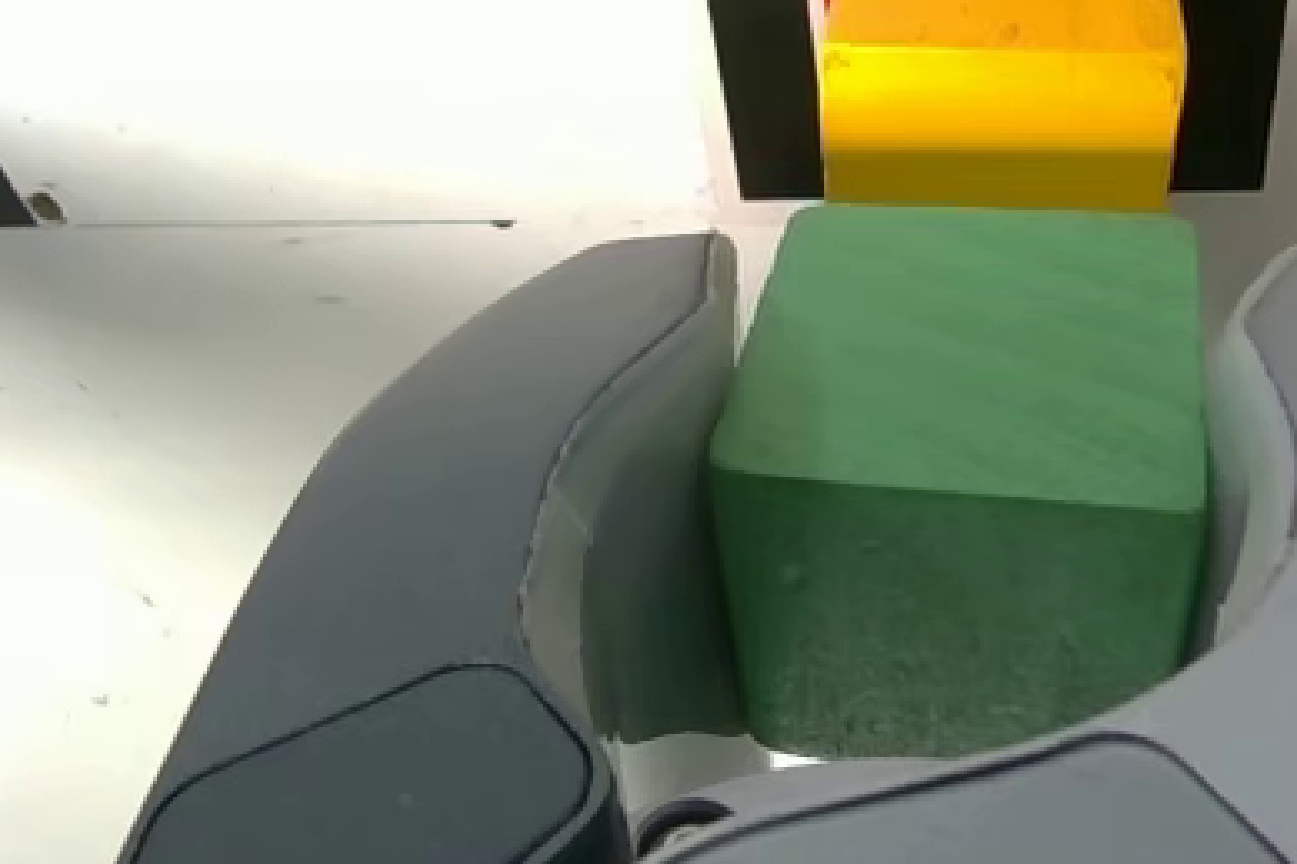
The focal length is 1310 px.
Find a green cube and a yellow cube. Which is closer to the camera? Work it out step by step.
Green cube: pixel (925, 442), depth ≈ 10.4 cm
Yellow cube: pixel (1005, 48), depth ≈ 14.2 cm
Depths: 10.4 < 14.2
Closer to the camera: green cube
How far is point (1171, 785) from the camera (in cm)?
6.1
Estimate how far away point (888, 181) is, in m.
0.154
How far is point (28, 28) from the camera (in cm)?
26.5
